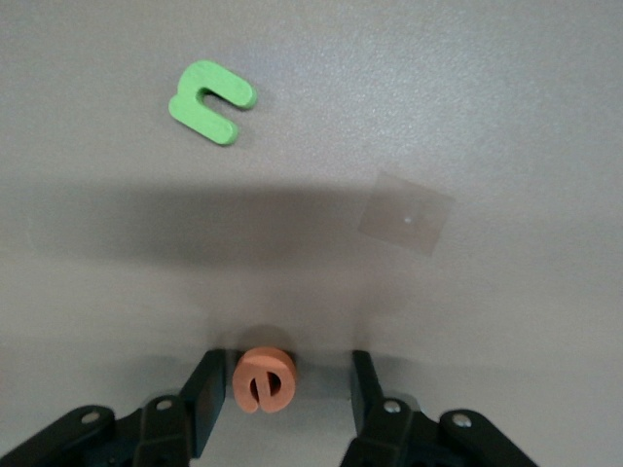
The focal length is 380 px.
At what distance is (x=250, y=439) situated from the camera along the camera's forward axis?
6.31 inches

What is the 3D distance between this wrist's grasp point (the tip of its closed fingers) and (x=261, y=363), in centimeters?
2.2

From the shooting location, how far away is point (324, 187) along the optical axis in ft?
0.46

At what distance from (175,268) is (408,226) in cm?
9.1

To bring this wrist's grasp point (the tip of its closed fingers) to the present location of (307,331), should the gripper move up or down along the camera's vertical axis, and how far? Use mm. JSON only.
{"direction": "up", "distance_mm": 21}

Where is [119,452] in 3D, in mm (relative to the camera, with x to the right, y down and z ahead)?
(-53, 60, 102)

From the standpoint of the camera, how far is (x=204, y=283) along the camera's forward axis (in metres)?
0.15

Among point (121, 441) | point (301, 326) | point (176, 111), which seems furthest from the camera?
point (301, 326)

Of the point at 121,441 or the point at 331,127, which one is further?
the point at 331,127

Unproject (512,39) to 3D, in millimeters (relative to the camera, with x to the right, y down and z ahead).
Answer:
(69, -68, 129)

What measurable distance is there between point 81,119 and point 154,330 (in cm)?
8.6

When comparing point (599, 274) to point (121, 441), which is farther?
point (599, 274)

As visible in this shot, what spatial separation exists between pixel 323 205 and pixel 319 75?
0.05 metres

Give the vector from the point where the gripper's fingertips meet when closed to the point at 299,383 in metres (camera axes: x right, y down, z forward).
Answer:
(0.005, 0.002, -0.008)

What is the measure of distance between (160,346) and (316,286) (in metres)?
0.07

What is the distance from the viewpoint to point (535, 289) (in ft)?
0.47

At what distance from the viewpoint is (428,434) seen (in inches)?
4.26

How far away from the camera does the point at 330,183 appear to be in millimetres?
140

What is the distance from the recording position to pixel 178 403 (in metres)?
0.12

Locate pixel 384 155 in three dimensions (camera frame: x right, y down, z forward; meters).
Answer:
(0.026, -0.029, 0.137)

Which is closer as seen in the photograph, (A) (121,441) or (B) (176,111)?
(A) (121,441)

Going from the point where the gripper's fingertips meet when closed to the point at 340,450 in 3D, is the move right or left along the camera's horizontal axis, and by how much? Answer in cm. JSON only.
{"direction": "right", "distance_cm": 2.2}

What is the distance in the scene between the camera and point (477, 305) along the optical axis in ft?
0.48

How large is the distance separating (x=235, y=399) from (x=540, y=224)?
140 millimetres

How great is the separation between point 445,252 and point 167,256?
0.11 meters

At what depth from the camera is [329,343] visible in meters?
0.15

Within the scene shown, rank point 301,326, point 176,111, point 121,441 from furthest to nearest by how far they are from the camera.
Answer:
point 301,326, point 176,111, point 121,441
